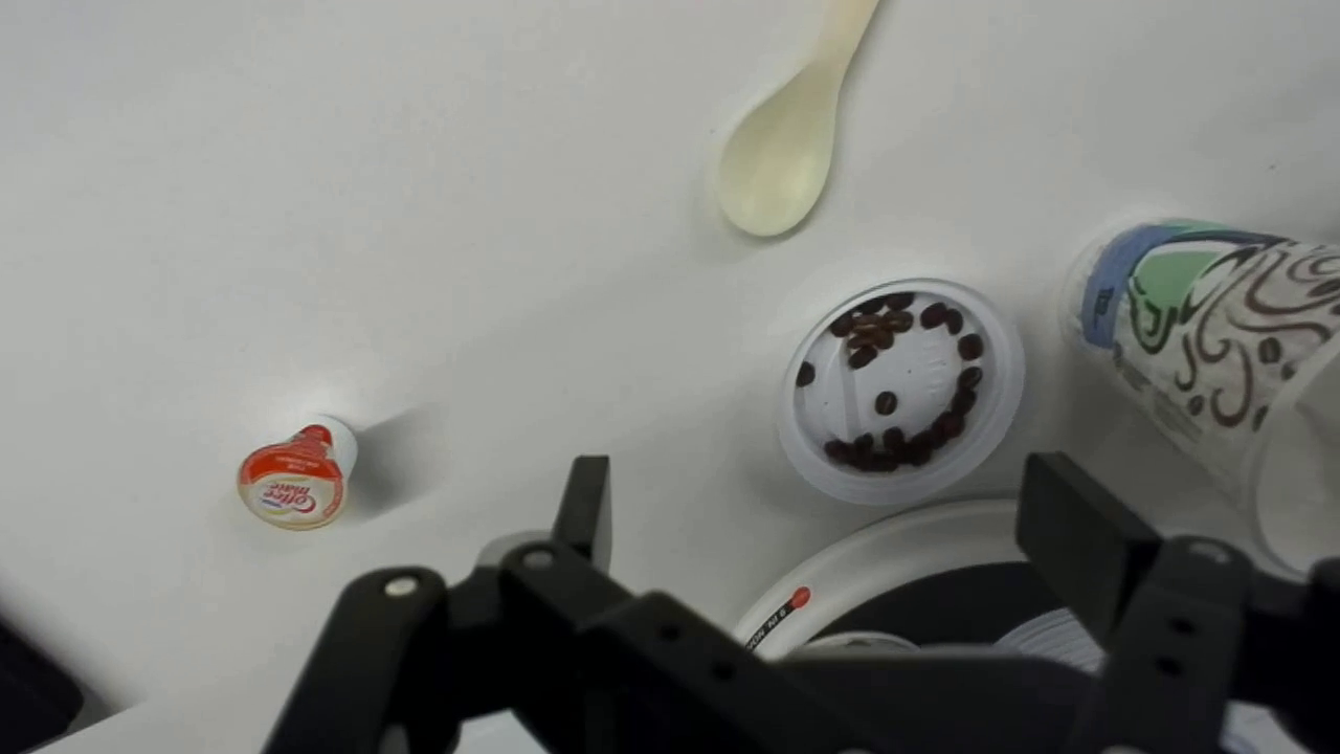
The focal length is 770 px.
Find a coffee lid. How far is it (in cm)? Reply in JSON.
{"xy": [923, 374], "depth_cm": 29.2}
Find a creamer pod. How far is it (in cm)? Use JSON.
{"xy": [297, 477], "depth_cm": 25.3}
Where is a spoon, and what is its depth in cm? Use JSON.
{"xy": [781, 157], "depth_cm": 24.6}
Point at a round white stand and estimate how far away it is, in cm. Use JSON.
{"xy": [889, 546], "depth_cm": 30.8}
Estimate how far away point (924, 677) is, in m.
0.092
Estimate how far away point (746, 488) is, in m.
0.310
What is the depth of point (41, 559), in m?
0.291
